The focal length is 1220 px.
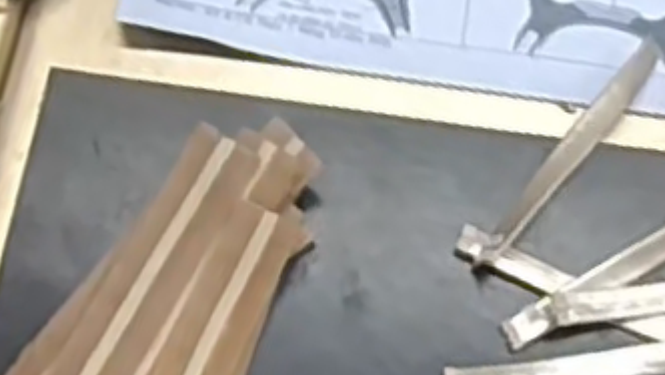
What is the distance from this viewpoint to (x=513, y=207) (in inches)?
17.29

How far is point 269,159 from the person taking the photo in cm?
42.4

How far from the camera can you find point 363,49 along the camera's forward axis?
489mm

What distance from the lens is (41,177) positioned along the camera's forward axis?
0.450 meters

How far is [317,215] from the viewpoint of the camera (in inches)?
17.76

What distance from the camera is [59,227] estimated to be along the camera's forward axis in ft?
1.468

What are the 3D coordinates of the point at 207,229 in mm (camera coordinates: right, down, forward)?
(-43, 15, 420)

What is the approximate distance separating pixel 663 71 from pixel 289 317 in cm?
18.2

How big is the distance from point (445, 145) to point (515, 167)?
1.05 inches

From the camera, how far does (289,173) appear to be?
42.6 centimetres

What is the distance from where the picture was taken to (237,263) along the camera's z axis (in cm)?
42.1

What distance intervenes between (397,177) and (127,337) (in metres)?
0.114

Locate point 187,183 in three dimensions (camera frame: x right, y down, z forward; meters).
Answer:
(-0.050, -0.001, 0.418)

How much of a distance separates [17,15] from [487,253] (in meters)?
0.215

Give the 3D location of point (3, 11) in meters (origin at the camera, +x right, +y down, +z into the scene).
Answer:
(-0.133, -0.071, 0.494)

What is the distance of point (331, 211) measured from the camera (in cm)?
44.9
